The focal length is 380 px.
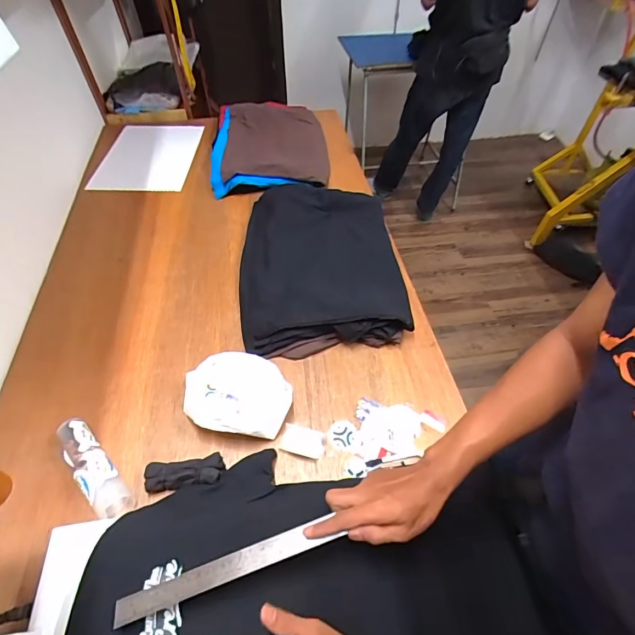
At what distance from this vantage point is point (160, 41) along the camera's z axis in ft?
5.076

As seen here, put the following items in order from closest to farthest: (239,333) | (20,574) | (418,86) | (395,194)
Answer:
(20,574) → (239,333) → (418,86) → (395,194)

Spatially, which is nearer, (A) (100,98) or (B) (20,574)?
(B) (20,574)

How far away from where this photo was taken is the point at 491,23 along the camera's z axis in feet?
5.425

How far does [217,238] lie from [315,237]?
26.3cm

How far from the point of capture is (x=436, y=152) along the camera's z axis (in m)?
2.594

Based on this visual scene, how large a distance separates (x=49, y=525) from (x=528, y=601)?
0.755 meters

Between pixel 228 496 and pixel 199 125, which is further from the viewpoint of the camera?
pixel 199 125

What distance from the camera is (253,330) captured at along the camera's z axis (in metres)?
0.792

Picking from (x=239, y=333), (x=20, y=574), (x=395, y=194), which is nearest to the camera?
(x=20, y=574)

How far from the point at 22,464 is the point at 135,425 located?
0.191 meters

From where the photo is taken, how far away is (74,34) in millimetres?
1392

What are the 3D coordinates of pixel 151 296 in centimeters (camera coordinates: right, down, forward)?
(-40.0, -5.1, 92.8)

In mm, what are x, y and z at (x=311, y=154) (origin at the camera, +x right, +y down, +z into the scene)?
(-25, -697, 1644)

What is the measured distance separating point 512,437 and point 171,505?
0.496 m

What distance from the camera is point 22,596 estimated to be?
0.562m

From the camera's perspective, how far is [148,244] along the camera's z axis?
3.456ft

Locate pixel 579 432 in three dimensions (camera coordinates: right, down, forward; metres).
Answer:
(0.249, 0.110, 0.367)

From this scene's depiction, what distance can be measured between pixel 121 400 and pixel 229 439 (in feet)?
0.757

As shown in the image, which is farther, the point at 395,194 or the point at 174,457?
the point at 395,194

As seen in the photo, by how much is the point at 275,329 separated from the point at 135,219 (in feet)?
2.017

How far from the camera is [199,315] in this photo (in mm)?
917

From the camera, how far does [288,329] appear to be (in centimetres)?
79.5
